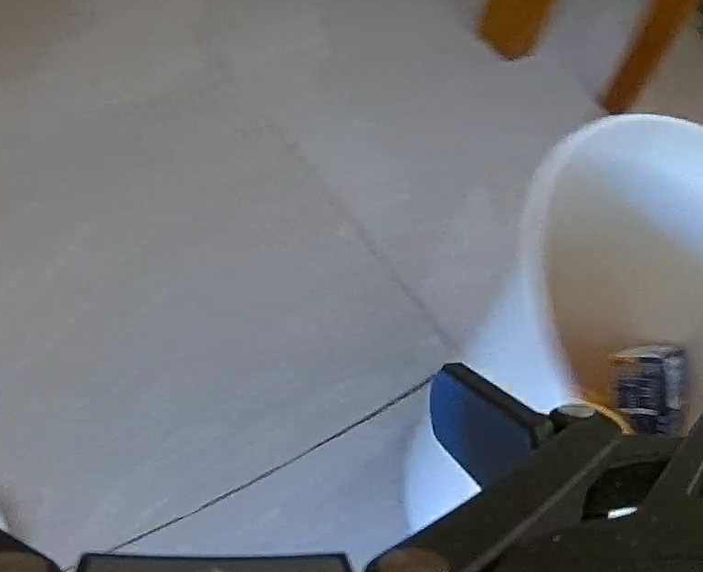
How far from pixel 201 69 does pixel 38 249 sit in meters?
0.269

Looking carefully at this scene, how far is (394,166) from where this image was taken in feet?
2.127

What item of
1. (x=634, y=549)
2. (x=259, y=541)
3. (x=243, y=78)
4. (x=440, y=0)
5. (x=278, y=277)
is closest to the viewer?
(x=634, y=549)

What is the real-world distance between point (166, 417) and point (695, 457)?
0.444m

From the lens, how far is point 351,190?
624 mm

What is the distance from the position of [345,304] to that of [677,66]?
65.6 centimetres

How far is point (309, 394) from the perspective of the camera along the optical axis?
0.515 metres

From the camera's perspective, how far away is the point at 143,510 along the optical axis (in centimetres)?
44.6

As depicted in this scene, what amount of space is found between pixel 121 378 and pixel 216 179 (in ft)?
0.688

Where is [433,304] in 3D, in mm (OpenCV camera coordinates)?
(70, 17, 577)

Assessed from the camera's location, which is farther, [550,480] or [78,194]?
[78,194]

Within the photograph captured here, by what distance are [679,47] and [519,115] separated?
387 mm

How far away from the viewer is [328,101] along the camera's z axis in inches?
26.70

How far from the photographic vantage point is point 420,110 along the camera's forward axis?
697 mm

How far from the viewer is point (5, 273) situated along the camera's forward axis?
51.3cm

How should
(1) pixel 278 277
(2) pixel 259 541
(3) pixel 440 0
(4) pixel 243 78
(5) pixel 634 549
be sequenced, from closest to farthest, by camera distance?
1. (5) pixel 634 549
2. (2) pixel 259 541
3. (1) pixel 278 277
4. (4) pixel 243 78
5. (3) pixel 440 0

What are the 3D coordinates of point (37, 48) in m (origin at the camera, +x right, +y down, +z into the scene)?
(-0.340, -0.262, 0.652)

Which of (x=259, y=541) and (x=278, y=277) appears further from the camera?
(x=278, y=277)

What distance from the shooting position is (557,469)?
0.087 m

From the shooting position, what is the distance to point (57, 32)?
670 millimetres

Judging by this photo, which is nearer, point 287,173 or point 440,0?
point 287,173

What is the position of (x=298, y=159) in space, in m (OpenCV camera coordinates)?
(-0.050, -0.120, 0.631)

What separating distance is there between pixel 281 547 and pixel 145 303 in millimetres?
223
